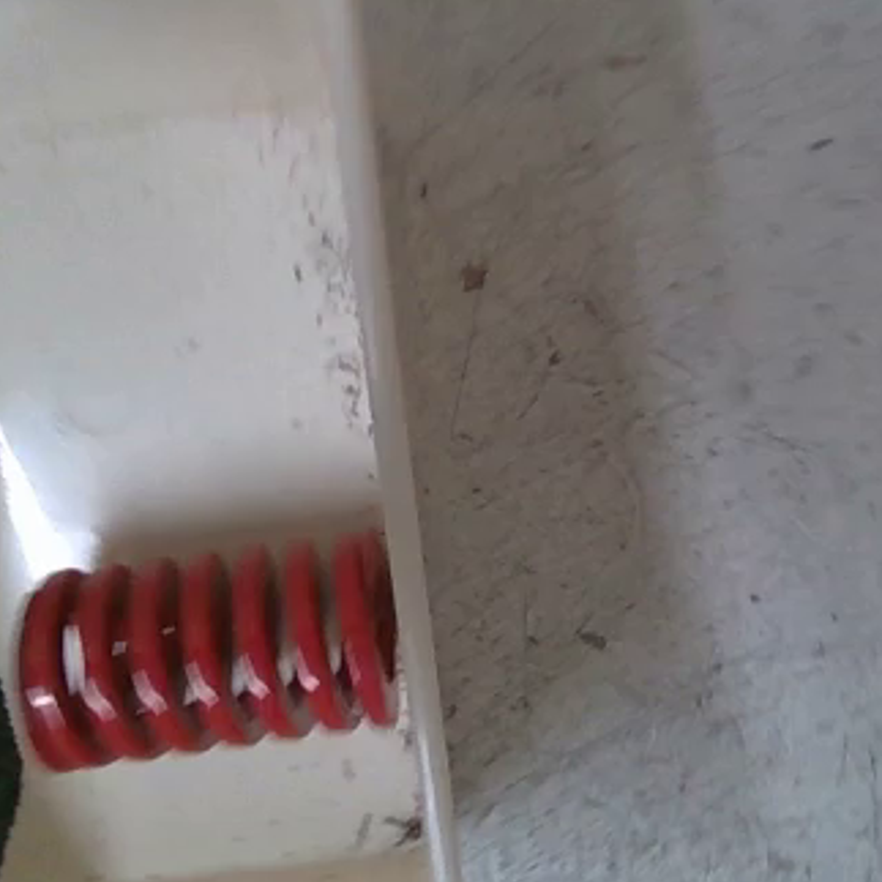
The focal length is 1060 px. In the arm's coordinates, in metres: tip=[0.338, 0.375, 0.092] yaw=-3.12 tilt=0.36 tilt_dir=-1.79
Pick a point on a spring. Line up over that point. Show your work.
Spring: pixel (203, 653)
Going straight down, the gripper lands at: (460, 495)
Offset right in the image ≈ -0.037 m
Offset up in the image ≈ -0.015 m
Image right, in the arm's axes = (cos(yaw), sin(yaw)) = (cos(-3.12), sin(-3.12)) = (-1.000, -0.022)
Image up, in the arm's axes = (-sin(yaw), cos(yaw)) = (0.022, -1.000)
Move = offset right × image right + offset up × image up = -0.037 × (-1.000, -0.022) + (-0.015) × (0.022, -1.000) = (0.037, 0.016) m
Goal = tip + move = (0.338, 0.375) + (0.037, 0.016) = (0.375, 0.391) m
Distance to move = √(0.037² + 0.016²) = 0.040 m
Lined up before the move (within 0.02 m)? 0.040 ≥ 0.02, so no
